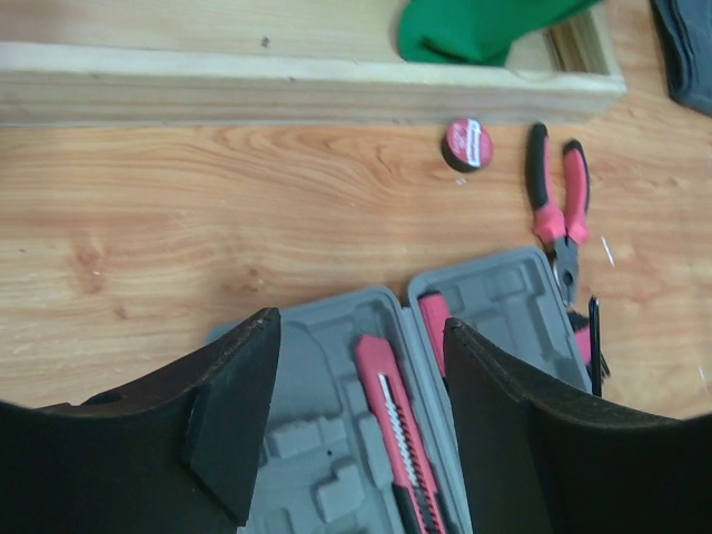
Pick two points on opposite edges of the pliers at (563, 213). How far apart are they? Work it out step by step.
Physical span: about 4.6 cm
Endpoints: (534, 216), (587, 211)
Span in pixels = sqrt((587 - 534)^2 + (216 - 211)^2) = 53 px
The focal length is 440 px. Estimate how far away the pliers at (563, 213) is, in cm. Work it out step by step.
Depth = focal length * physical span / span in pixels = 440 * 4.6 / 53 = 38.2 cm
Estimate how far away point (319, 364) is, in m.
0.270
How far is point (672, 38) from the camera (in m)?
0.470
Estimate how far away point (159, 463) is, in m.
0.063
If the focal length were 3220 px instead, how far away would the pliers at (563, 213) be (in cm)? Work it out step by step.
Depth = focal length * physical span / span in pixels = 3220 * 4.6 / 53 = 279.5 cm
